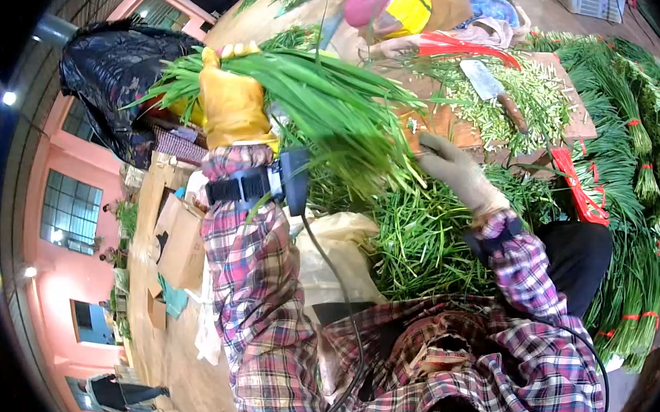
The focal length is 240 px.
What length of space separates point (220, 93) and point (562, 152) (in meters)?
0.697

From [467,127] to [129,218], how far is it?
5621 mm

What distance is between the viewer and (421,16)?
59.9 centimetres

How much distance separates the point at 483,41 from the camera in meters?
0.476

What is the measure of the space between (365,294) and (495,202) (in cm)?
32.0

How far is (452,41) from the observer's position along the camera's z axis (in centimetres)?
54.8

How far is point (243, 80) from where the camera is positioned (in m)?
0.199

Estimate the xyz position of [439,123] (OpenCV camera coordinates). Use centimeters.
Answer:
(28.2, -21.8, 54.2)

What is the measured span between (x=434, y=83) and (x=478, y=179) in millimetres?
455

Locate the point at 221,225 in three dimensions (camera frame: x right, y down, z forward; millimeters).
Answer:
(-98, 17, 196)

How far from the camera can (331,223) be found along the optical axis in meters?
0.603

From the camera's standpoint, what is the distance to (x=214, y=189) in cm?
20.2

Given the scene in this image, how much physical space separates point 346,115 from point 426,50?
620mm

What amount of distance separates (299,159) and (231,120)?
3.09 inches

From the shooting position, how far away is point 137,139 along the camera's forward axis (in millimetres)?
623

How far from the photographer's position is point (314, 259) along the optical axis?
0.497 metres

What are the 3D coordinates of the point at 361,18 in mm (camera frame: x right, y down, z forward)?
(94, -655, 622)

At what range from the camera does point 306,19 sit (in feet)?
5.878
